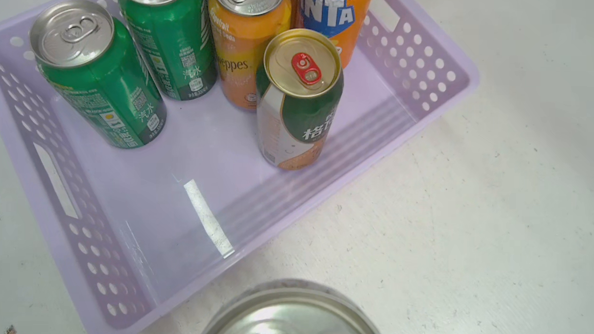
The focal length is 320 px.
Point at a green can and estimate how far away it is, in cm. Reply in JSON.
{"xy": [90, 60], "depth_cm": 21.7}
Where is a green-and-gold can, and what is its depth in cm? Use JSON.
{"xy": [301, 76], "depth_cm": 22.5}
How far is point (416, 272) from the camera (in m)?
0.30
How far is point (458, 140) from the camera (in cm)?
34.8
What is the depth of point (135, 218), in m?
0.30
